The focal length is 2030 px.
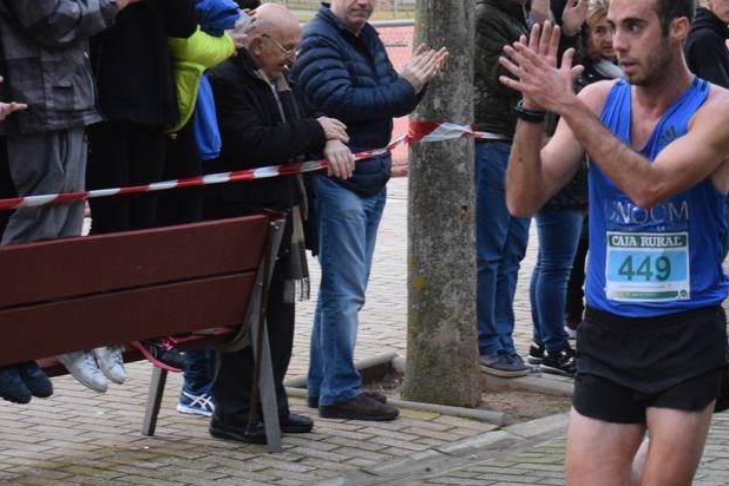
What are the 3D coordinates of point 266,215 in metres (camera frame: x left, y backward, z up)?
(0.41, -8.41, 0.11)

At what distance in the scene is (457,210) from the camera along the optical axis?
9296 mm

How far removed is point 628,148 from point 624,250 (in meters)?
0.33

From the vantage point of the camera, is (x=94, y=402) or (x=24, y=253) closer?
(x=24, y=253)

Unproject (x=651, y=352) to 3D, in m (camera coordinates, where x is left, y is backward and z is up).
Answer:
(-0.76, -5.35, -0.29)

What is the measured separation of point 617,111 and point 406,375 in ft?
13.5

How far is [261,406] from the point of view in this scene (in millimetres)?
8581

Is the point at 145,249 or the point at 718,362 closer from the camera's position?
the point at 718,362

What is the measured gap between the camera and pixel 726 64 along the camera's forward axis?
10.5m

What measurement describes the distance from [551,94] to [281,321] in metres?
3.87

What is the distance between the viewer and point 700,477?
8.10 metres

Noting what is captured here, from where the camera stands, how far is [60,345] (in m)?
7.64

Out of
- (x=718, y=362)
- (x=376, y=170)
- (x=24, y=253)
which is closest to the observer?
(x=718, y=362)

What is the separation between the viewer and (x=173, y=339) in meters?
8.28

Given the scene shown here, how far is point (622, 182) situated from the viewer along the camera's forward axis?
5.23 metres

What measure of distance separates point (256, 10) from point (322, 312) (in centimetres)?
137

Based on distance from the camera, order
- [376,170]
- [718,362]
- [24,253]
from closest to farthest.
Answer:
[718,362] < [24,253] < [376,170]

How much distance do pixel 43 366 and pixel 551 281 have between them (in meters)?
3.28

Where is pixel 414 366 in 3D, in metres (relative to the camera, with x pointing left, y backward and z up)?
(-0.23, -9.41, -0.57)

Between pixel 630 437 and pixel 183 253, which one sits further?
pixel 183 253

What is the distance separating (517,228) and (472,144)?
105 centimetres

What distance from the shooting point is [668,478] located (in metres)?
5.28

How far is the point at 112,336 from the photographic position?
7.84 metres
